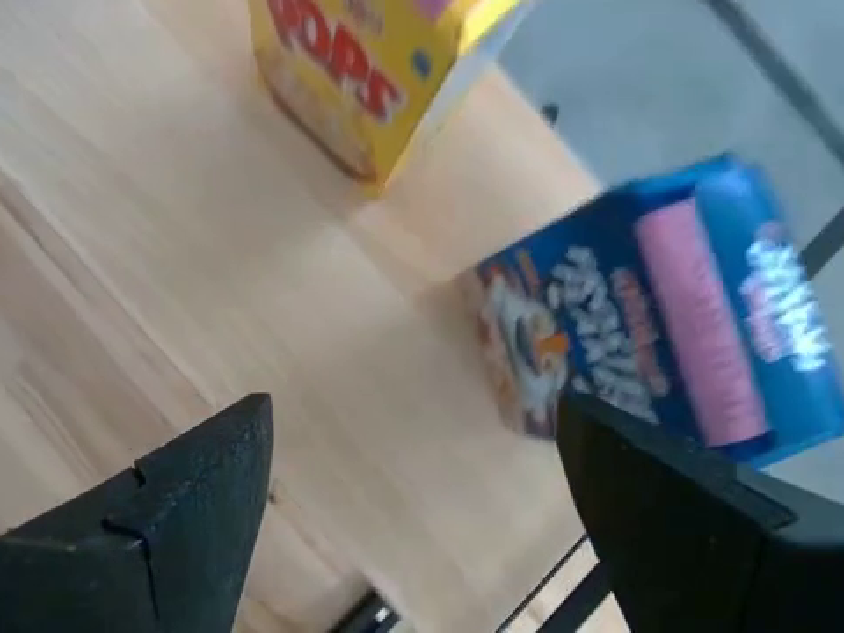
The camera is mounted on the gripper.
### How far should the end effector advance along its axis to be level with the yellow cereal box located at column 370, row 62?
80 millimeters

### Teleop check — nudging the hand 50 millimeters forward, would it still be short of the blue cereal box located at column 644, row 306?
No

### Operator question: how far should I jog the arm left/right and up/down to center on the yellow cereal box located at column 370, row 62?
Left: 10 millimeters and up: 67 millimeters

### What vertical correction in the tool frame aligns the tool tip with the blue cereal box located at column 644, row 306?
Up: 9 millimeters

### Is the blue cereal box located at column 644, row 306 located on the left relative to the gripper in this image?
No

